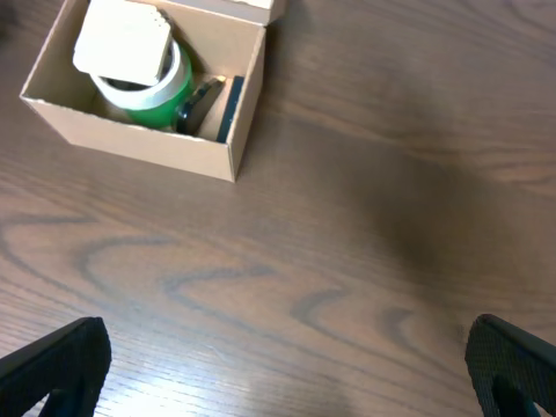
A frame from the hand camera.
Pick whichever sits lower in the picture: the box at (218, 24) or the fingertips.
The fingertips are lower in the picture.

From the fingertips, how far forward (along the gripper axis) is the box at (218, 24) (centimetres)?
About 34.8 centimetres, forward only.

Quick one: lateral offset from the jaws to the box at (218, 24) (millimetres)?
Estimate: 71 millimetres left.

